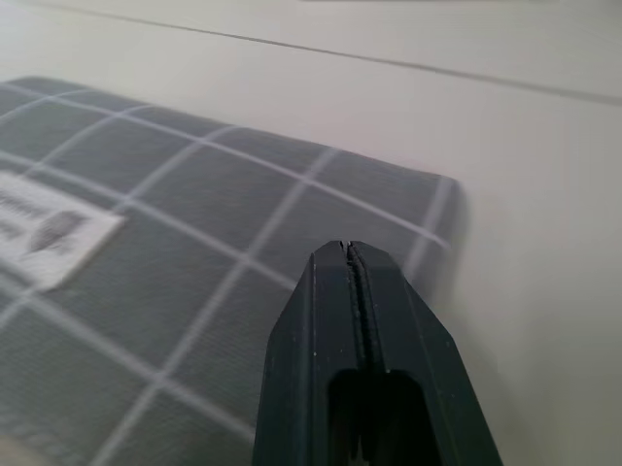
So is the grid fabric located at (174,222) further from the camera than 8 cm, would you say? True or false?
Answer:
True
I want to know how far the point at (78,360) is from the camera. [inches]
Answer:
3.4 in
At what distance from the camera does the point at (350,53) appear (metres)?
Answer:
0.213 m
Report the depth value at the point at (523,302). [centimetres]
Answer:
10.6 cm
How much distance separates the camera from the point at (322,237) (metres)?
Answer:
0.108 m
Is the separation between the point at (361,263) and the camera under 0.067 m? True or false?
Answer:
False
